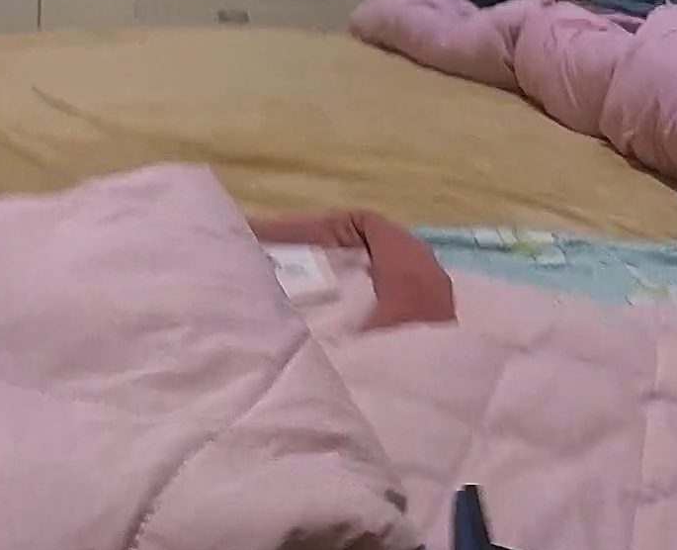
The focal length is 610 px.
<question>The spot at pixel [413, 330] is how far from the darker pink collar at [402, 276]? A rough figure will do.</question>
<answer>3 inches.</answer>
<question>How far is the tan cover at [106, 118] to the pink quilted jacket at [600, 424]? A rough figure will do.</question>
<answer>26 inches.</answer>
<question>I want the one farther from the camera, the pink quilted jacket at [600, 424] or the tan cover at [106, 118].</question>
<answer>The tan cover.</answer>
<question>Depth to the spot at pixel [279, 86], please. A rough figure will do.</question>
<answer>37 inches.</answer>
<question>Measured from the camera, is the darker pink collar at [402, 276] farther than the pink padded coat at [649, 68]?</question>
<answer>No.</answer>
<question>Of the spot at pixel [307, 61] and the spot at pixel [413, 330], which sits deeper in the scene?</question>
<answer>The spot at pixel [307, 61].</answer>
